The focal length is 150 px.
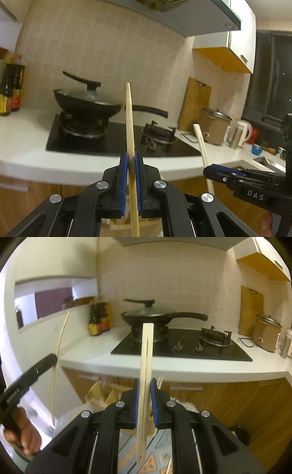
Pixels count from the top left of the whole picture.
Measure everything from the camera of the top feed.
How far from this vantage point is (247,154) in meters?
1.036

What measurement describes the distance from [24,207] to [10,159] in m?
0.192

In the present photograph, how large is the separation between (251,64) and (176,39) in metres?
0.739

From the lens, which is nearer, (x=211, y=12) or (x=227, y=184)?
(x=227, y=184)

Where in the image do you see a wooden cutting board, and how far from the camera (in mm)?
(196, 103), 1284 mm

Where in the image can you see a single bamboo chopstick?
(131, 128)

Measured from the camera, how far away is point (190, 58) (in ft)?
3.830

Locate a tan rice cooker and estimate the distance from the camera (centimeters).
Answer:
(216, 125), 102.6 centimeters

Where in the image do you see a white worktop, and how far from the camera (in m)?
[9, 137], 0.346 m

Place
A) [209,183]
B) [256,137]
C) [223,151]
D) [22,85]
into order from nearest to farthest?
[209,183] < [22,85] < [223,151] < [256,137]

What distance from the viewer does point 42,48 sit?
65.9cm

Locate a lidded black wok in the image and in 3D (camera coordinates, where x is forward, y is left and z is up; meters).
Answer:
(88, 101), at (0.496, 0.200, 0.061)

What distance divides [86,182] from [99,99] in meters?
0.314

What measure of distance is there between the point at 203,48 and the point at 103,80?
0.811 metres

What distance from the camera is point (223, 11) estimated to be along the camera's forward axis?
0.578m

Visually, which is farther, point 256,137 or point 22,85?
point 256,137

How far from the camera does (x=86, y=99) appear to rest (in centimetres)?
49.5

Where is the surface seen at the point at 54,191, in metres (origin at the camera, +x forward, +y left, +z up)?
(0.344, 0.265, -0.217)

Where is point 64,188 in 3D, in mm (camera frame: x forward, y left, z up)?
(356, 231, -204)

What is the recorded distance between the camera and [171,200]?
6.6cm

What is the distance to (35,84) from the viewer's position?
27.45 inches

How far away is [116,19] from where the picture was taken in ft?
2.675
